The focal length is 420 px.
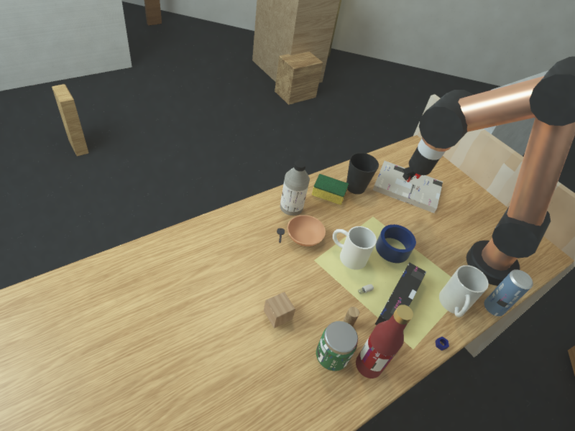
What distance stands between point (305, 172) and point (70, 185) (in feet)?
4.651

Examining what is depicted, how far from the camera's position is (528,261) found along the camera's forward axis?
1.179 meters

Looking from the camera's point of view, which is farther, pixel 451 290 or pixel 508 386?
pixel 508 386

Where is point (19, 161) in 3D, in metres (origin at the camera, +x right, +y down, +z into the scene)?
(-1.324, -0.268, 2.066)

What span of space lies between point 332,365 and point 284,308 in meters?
0.155

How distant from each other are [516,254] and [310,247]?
0.504 meters

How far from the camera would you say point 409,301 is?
0.986 m

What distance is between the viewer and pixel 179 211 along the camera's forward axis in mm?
1984

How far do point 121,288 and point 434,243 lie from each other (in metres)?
0.829

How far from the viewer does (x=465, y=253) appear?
3.825 feet

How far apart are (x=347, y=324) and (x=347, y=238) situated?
0.242 m

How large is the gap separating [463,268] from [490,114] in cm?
36.3

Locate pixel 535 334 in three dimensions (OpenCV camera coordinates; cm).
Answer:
(105.8, 50.8, 178.6)

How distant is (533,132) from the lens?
873mm

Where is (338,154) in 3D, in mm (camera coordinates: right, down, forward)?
(299, -354, 2433)

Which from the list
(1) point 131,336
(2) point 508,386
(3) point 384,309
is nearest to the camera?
(1) point 131,336

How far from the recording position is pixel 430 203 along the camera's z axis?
125.6 cm

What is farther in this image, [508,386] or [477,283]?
[508,386]

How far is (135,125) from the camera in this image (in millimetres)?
2369

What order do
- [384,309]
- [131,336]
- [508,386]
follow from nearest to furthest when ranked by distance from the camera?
[131,336], [384,309], [508,386]

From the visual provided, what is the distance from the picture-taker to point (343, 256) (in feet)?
3.515

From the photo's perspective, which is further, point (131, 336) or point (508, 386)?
point (508, 386)

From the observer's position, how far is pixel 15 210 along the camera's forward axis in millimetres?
1864
